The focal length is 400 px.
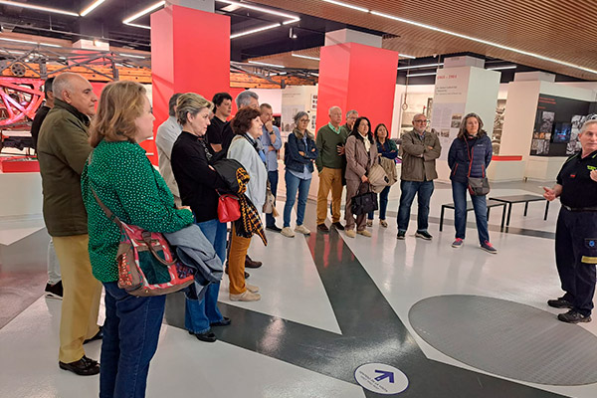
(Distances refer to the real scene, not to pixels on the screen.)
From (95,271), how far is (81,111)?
3.62ft

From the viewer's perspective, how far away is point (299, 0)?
5887 millimetres

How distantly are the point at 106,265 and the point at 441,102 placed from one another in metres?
10.8

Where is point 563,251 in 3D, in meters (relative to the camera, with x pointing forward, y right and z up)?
(3.38, 2.26, -0.44)

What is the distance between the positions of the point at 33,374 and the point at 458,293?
11.1ft

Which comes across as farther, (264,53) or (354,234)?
(264,53)

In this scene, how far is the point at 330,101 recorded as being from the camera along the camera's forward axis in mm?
7688

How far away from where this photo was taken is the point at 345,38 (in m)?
7.46

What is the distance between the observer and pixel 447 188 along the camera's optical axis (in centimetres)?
1001

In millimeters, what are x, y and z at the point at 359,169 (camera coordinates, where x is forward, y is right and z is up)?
(5090, 784, 376)

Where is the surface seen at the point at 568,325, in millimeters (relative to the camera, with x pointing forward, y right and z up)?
(3236, 2201, -1033)

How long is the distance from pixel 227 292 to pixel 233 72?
32.9 feet

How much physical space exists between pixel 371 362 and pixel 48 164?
2256mm

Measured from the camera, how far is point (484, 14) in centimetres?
621

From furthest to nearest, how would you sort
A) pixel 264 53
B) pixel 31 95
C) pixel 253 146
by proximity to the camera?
pixel 264 53 > pixel 31 95 > pixel 253 146

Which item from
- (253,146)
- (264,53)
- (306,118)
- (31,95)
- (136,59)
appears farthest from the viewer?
(264,53)

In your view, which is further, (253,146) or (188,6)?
(188,6)

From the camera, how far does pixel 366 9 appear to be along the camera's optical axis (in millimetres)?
6227

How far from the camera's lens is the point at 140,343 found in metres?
1.62

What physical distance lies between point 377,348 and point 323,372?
505mm

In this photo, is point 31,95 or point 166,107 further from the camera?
point 31,95

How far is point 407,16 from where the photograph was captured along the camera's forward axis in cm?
654

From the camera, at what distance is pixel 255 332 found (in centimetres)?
282
